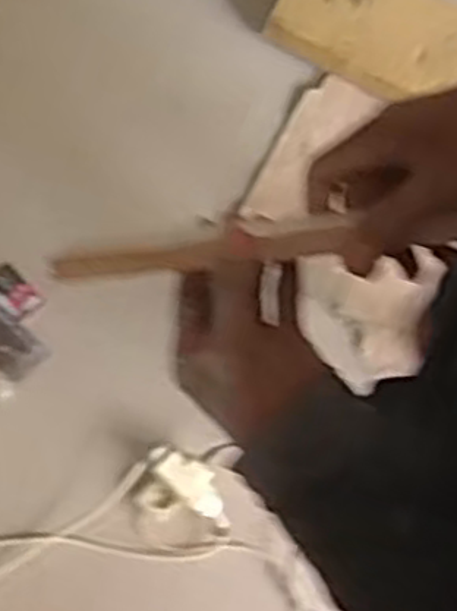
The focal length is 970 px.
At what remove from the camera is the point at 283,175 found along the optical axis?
1.557 metres

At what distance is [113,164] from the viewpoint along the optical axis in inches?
62.65

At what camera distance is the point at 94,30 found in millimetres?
1548

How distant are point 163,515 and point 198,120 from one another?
0.633 m

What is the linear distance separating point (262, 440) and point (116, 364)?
102.4cm

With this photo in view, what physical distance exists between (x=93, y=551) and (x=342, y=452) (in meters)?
1.002

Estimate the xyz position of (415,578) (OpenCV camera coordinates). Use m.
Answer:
(0.094, 0.139, 0.504)

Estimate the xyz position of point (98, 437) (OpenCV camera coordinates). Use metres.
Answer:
(-0.206, 0.209, 1.515)

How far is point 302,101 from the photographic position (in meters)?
1.568

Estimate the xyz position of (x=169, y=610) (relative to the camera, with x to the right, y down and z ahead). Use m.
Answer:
(-0.089, 0.455, 1.437)

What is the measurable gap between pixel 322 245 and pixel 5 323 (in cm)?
106.8

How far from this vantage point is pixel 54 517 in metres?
1.485

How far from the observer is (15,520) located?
147.8 cm

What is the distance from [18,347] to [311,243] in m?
1.061

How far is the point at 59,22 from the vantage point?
5.048 feet

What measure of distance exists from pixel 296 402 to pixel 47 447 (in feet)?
3.427

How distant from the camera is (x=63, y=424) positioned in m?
1.508

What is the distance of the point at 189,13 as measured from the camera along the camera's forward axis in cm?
156.7
